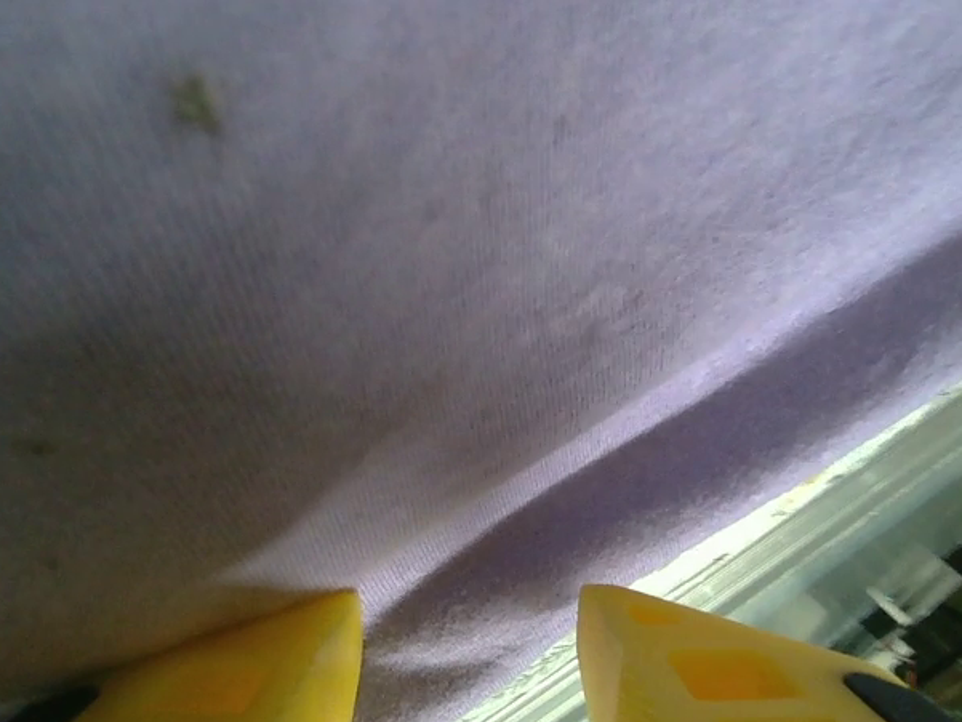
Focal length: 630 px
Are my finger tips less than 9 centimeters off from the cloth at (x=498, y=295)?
Yes
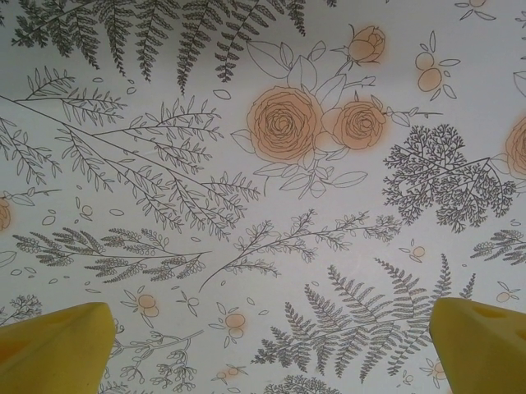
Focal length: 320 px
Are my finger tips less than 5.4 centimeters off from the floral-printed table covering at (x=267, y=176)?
No
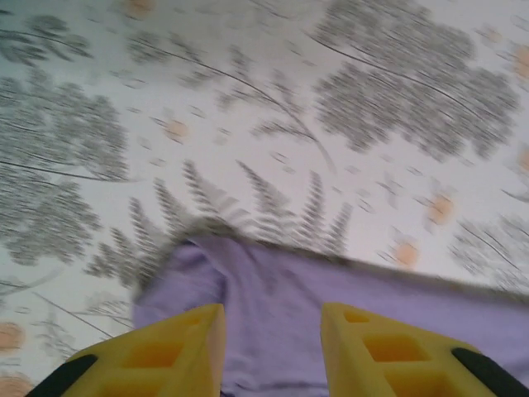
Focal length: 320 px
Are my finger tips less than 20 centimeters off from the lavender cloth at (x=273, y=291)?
Yes
